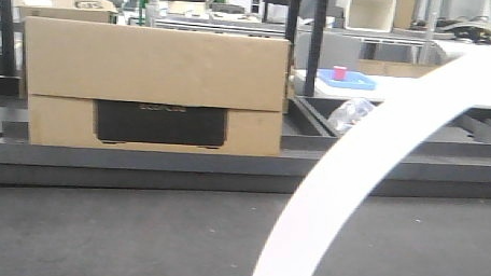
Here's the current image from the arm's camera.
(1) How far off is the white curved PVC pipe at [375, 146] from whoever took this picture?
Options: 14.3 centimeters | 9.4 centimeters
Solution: 9.4 centimeters
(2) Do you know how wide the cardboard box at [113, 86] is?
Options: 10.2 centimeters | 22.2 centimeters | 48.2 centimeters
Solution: 22.2 centimeters
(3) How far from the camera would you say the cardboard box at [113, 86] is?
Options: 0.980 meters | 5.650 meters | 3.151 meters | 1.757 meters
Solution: 0.980 meters
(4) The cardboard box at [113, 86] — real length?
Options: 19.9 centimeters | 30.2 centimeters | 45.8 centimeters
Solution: 45.8 centimeters
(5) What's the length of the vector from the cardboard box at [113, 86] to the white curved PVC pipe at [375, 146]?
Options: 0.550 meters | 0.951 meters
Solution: 0.951 meters
